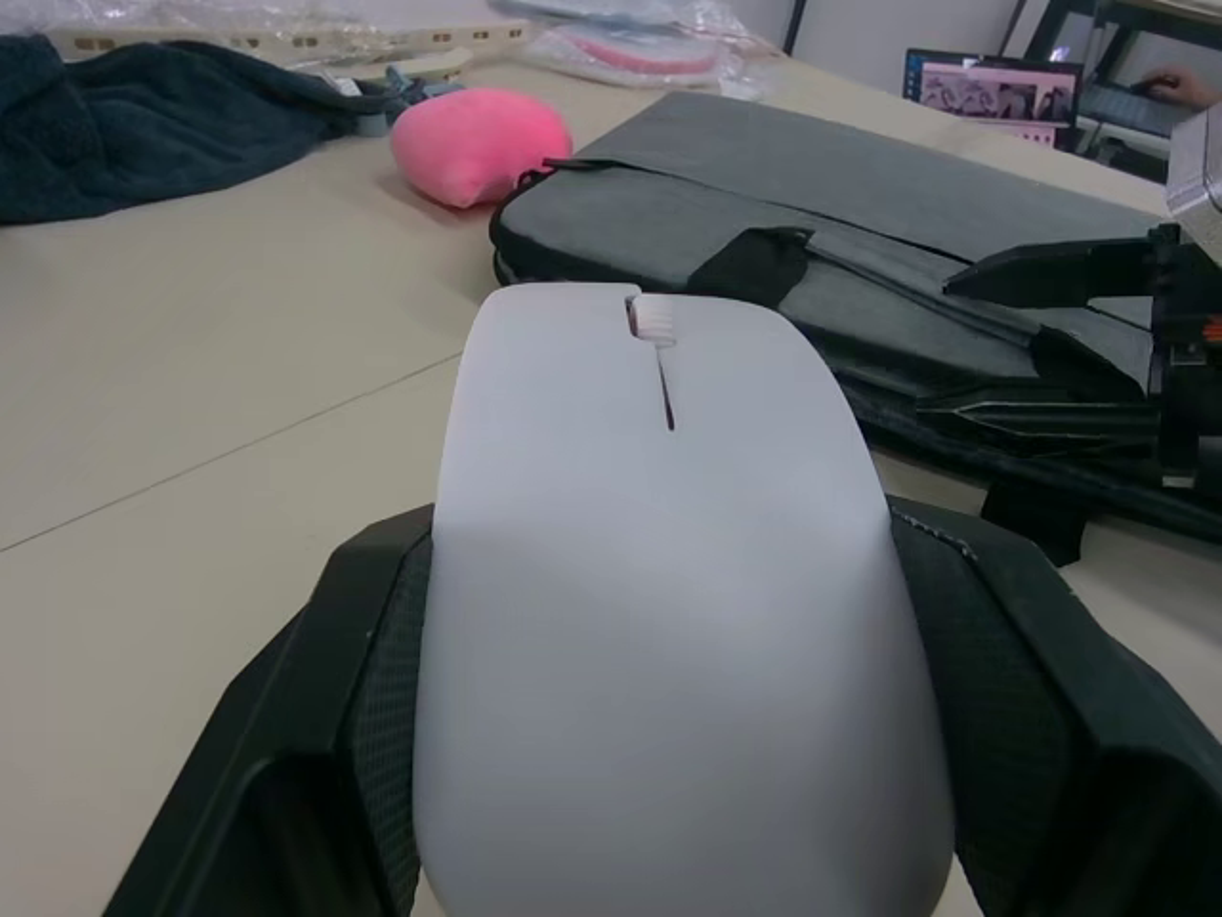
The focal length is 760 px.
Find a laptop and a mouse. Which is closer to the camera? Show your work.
Laptop: at (1024, 100), depth ≈ 112.6 cm
Mouse: at (676, 715), depth ≈ 7.2 cm
Depths: 7.2 < 112.6
Answer: mouse
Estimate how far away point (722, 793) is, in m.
0.07
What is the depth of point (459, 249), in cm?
40.3
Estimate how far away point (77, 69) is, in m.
0.39
